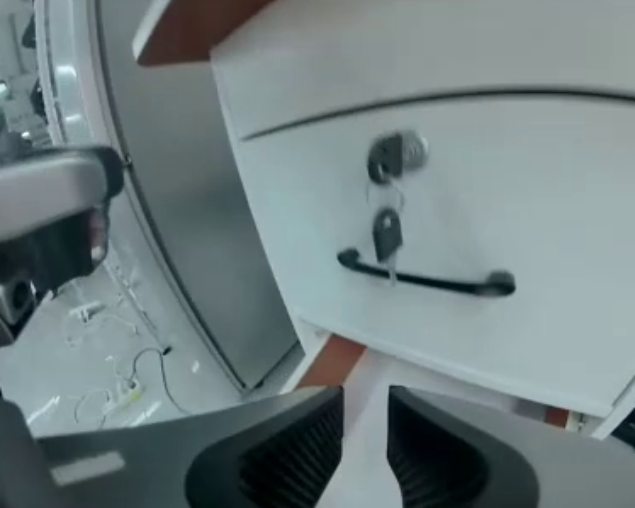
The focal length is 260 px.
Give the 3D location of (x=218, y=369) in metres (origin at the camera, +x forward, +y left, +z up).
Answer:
(0.665, 0.281, -0.311)

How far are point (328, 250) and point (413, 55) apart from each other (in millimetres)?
158

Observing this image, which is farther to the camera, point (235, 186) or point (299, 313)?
point (235, 186)

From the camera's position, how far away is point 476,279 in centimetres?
14.2

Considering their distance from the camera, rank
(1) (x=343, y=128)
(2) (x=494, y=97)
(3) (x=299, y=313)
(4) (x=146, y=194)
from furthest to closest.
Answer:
(4) (x=146, y=194), (3) (x=299, y=313), (1) (x=343, y=128), (2) (x=494, y=97)

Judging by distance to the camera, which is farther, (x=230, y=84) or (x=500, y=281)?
(x=230, y=84)

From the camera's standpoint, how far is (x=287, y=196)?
8.97 inches

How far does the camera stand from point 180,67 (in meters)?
0.475

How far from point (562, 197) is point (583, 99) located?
0.048m

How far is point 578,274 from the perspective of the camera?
0.095m

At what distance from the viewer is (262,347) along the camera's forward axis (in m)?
0.758

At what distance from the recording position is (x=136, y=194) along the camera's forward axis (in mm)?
466

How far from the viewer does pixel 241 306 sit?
0.691m

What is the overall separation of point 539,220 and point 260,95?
0.700 feet

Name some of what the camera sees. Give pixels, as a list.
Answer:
- handle (428, 282)

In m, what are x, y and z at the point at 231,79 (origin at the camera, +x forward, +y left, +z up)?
(0.206, 0.081, 0.154)

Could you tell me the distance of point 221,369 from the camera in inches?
26.27

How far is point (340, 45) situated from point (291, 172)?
10.4 cm
